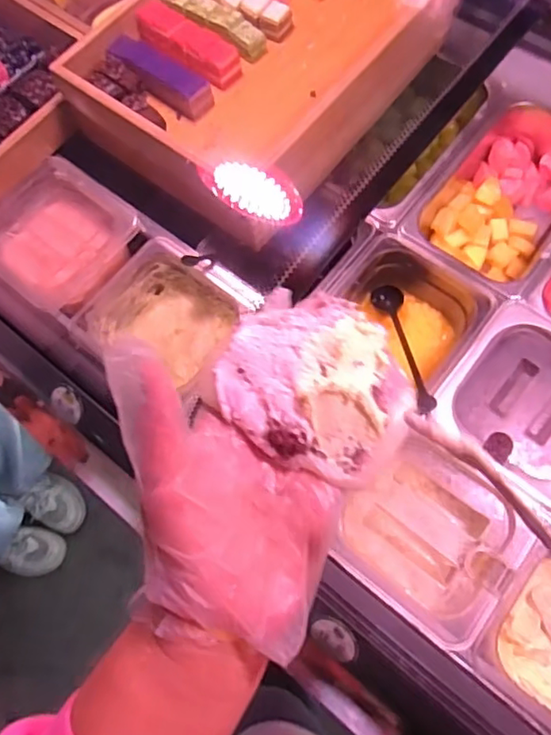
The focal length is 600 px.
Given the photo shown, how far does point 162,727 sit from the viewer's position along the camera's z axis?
0.950 ft

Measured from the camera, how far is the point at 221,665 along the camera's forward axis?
0.945 feet

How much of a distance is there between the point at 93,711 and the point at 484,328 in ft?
1.682

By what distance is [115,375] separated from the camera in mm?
272

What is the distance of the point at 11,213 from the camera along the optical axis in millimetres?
743

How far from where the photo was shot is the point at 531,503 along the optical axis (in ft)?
1.911

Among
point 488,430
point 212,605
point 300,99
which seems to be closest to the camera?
point 212,605

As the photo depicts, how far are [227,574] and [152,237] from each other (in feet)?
1.705

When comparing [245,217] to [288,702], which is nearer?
[245,217]

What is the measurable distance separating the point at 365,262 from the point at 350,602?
35.8 centimetres

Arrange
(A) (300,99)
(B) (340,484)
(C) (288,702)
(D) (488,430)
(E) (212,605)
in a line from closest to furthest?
(E) (212,605), (B) (340,484), (D) (488,430), (A) (300,99), (C) (288,702)

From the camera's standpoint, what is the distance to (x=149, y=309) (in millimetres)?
766

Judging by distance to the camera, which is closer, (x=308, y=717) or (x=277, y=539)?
(x=277, y=539)

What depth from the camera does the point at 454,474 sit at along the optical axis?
599 mm

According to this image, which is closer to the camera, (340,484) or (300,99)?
(340,484)

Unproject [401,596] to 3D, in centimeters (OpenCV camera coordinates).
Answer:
(11.6, 21.0, 57.1)

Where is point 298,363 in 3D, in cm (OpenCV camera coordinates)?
(1.2, -0.3, 32.1)

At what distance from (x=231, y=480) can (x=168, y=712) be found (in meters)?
0.106

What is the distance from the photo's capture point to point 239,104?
0.694 meters

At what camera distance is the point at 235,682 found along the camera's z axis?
0.293 metres

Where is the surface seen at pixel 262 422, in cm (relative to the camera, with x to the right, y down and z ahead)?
(-0.7, 2.8, 31.4)

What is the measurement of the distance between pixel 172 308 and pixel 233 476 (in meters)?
0.470

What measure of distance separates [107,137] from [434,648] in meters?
0.659
